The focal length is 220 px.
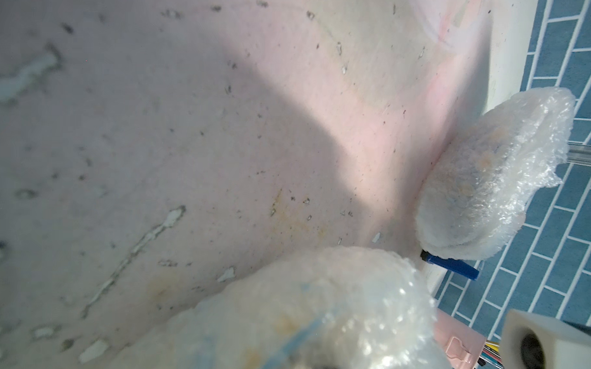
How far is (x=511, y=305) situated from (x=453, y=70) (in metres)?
0.654

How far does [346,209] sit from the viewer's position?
0.486 ft

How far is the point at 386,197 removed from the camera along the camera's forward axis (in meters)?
0.185

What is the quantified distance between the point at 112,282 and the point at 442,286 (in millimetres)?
792

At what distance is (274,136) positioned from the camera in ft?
0.309

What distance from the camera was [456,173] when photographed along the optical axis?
21.2 centimetres

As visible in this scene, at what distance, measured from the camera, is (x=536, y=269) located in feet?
1.757

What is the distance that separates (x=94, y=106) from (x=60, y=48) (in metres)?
0.012

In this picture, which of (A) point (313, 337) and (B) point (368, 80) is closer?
(A) point (313, 337)

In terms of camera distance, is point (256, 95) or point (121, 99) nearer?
point (121, 99)

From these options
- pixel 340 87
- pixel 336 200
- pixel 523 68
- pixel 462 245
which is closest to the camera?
pixel 340 87

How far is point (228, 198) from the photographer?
0.288 feet

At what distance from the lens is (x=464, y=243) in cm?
21.4

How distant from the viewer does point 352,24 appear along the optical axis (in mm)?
105

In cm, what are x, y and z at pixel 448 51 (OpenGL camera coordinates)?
(12.3, 10.0, -18.1)

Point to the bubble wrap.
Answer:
(327,311)

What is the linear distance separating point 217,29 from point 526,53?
578 mm

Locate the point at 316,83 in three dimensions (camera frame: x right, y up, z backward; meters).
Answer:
(0.009, 0.042, -0.101)
